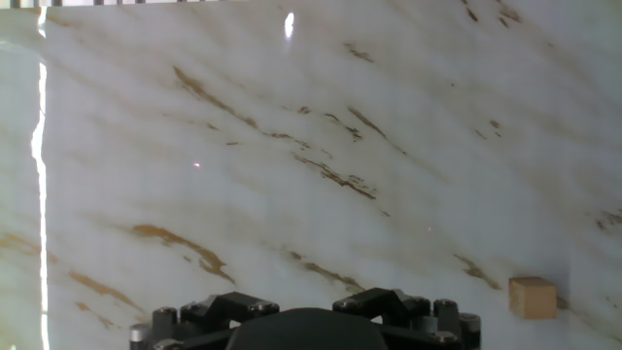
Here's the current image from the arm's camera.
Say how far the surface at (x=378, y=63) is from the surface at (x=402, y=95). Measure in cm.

~3.9 cm

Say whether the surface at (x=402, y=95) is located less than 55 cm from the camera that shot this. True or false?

true

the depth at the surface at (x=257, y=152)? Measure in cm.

~42.5 cm

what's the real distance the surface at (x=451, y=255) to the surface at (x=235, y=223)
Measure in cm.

~21.2 cm

